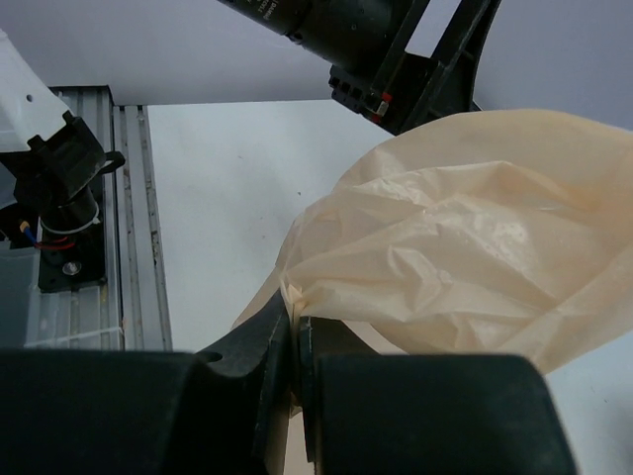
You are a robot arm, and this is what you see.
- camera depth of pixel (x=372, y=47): 24 centimeters
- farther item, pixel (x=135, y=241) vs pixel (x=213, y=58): pixel (x=213, y=58)
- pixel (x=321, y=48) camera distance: 25 centimeters
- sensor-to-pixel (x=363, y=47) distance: 24 centimeters
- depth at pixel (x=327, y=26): 23 centimeters
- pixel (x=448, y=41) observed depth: 23 centimeters
